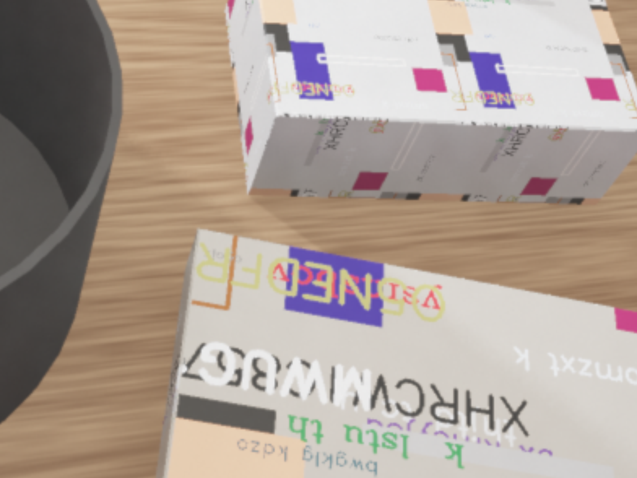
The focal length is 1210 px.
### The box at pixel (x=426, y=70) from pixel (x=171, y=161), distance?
9.9 cm

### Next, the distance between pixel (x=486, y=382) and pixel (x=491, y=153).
9.2 cm

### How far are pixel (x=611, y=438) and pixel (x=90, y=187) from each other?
19.0 cm

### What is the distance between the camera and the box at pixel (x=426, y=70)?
43.7 cm

